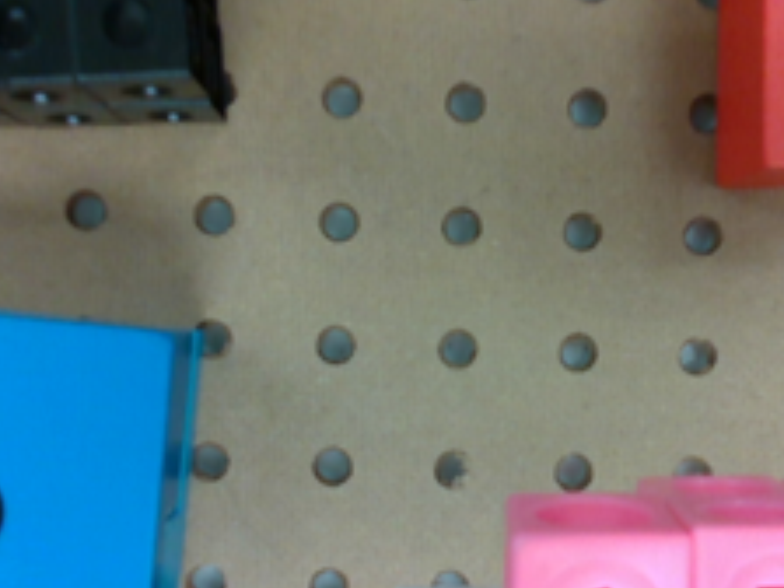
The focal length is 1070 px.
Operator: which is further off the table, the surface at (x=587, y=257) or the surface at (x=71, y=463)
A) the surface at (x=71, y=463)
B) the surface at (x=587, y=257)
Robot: A
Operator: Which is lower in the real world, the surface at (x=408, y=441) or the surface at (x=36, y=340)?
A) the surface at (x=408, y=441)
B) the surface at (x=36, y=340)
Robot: A
